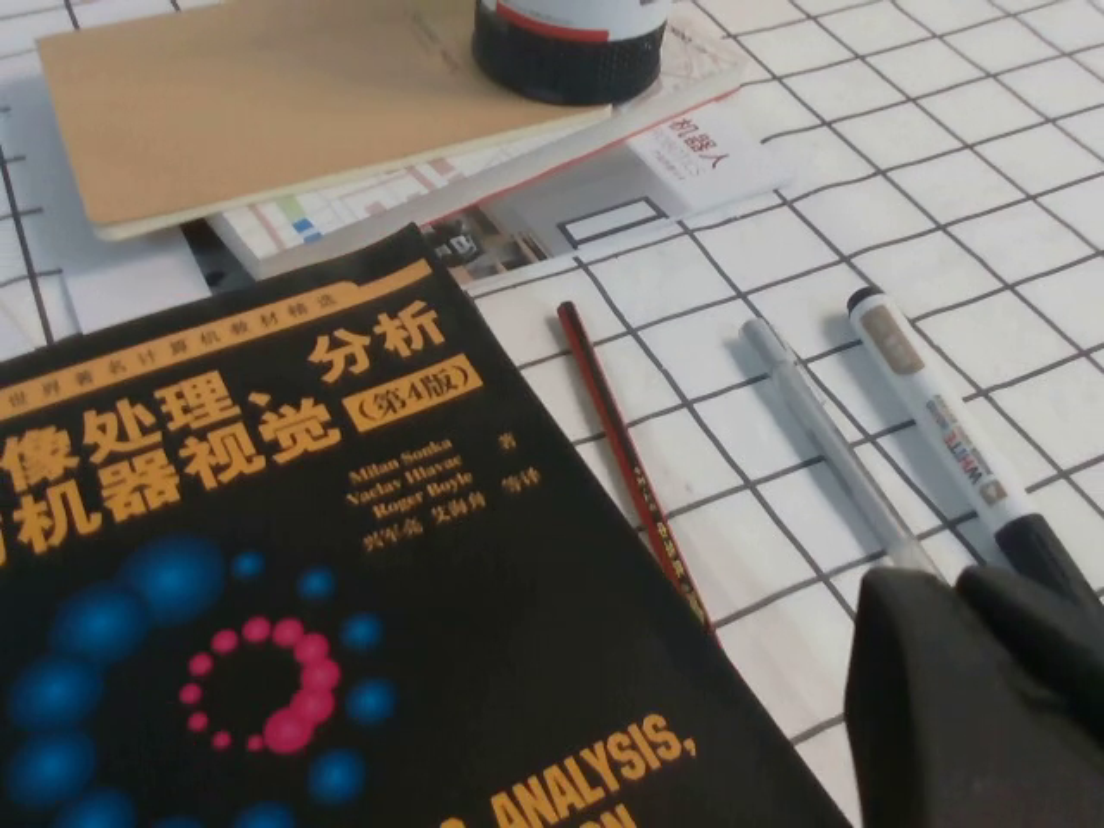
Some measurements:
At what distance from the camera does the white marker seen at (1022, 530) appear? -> Looks like 32.2 cm.
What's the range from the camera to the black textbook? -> Estimated at 28.2 cm.
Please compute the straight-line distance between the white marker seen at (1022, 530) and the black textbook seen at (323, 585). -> ~20.9 cm
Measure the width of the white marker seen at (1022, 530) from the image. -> My estimate is 1.5 cm.
